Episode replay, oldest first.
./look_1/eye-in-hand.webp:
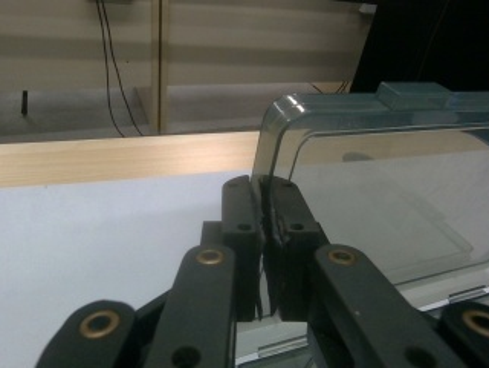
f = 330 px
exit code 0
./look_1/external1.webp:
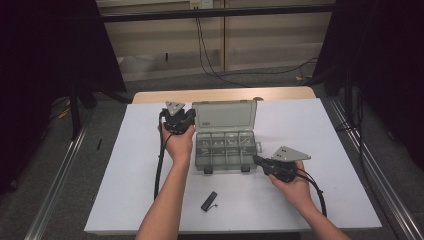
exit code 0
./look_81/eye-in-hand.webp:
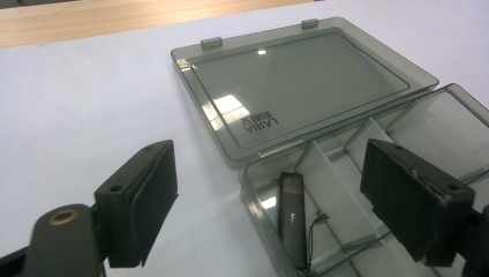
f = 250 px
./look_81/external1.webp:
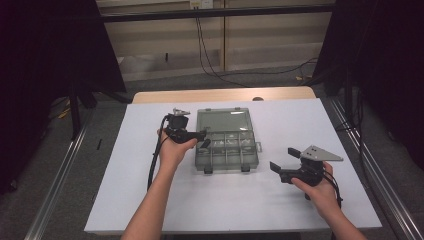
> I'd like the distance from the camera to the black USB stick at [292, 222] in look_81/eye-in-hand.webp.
~6.2 in
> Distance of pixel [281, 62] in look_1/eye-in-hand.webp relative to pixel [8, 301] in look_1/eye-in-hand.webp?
~60.9 in
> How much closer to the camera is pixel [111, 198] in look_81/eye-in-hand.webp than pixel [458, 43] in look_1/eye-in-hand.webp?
43.8 in
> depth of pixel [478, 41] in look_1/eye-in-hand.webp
~44.4 in
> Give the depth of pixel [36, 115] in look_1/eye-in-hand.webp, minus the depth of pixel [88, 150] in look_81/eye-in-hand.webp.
51.4 in
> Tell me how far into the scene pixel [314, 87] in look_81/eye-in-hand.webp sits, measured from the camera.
~9.4 in
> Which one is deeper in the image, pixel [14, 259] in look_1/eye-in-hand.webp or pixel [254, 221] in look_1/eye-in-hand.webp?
pixel [14, 259] in look_1/eye-in-hand.webp
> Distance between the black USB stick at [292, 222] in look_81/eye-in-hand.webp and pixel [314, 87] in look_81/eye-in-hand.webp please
~5.3 in
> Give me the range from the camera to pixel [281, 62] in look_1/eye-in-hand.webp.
~61.7 in
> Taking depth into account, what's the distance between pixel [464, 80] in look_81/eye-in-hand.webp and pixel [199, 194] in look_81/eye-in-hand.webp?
~12.3 in
